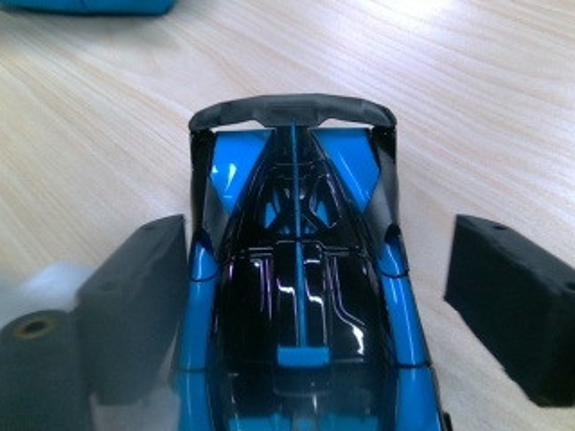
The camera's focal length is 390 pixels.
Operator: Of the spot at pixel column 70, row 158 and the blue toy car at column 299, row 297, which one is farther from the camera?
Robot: The spot at pixel column 70, row 158.
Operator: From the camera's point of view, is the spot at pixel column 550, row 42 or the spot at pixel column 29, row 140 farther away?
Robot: The spot at pixel column 550, row 42.
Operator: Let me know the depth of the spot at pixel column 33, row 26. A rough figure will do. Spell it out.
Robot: Two hundred twenty-one millimetres.
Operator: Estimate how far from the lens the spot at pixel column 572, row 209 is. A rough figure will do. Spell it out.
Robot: One hundred forty-nine millimetres.
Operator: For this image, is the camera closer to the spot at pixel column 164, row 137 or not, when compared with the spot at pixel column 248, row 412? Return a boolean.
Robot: False
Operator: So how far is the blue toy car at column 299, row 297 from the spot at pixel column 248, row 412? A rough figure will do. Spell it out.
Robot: Twenty-eight millimetres.
